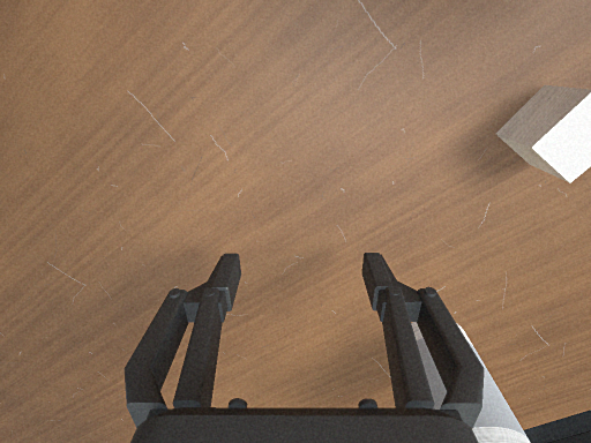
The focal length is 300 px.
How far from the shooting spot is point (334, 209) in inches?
6.93

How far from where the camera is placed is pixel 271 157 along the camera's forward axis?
163 millimetres

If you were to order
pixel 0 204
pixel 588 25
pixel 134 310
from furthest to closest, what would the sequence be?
pixel 134 310, pixel 0 204, pixel 588 25

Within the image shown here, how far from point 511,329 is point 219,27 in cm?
26.4

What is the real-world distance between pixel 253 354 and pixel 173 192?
0.142 m

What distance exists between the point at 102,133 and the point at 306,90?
0.109m

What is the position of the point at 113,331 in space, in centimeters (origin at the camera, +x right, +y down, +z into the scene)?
(-13.8, 8.4, 22.9)

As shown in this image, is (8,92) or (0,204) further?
(0,204)

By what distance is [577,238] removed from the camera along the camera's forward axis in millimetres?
180

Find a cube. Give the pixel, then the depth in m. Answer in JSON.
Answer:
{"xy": [553, 132], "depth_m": 0.126}

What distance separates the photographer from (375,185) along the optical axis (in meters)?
0.168

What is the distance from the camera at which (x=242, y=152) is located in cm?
16.2

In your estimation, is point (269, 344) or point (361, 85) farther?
point (269, 344)

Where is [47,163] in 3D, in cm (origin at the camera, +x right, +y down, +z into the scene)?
(-13.7, -3.2, 16.8)

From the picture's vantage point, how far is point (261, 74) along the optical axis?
0.144 metres

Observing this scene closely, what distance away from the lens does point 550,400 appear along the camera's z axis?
0.832ft

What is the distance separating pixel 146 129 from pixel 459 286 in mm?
212

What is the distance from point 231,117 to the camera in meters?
0.153
